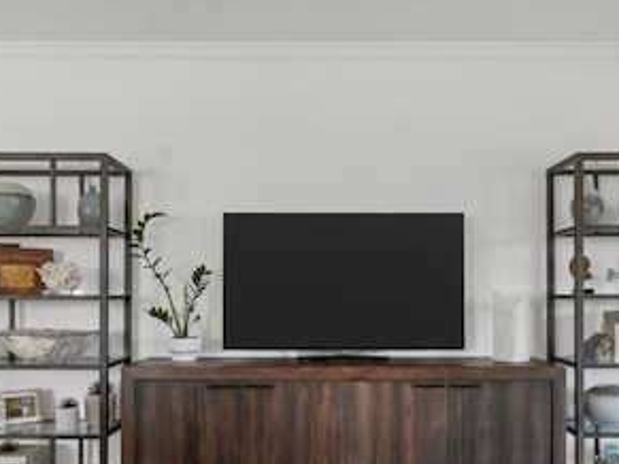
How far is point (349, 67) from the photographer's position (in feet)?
12.1

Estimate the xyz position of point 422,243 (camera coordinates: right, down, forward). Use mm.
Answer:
(652, 81, 3325)

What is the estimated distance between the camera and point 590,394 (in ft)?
10.1

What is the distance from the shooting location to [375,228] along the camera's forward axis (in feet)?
10.9

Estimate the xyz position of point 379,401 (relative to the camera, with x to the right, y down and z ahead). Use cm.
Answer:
(37, 88, 291)

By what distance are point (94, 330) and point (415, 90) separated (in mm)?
2419

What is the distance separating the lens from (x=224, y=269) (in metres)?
3.32

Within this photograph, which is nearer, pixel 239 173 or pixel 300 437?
pixel 300 437

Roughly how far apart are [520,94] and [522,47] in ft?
0.88

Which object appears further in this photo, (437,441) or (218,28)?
(218,28)

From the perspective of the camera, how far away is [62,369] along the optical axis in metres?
3.21

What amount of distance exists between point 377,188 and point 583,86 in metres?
1.42

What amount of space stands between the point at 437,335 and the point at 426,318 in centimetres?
11

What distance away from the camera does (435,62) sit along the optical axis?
367cm

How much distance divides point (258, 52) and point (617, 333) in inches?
104

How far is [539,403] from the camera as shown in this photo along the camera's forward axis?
2903 mm

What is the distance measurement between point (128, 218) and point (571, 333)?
2.75 meters

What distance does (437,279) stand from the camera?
10.8 feet

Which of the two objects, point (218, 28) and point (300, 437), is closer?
point (300, 437)

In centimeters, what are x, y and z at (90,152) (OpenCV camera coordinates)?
(-130, -46, 359)

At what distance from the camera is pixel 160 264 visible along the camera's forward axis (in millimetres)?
3559
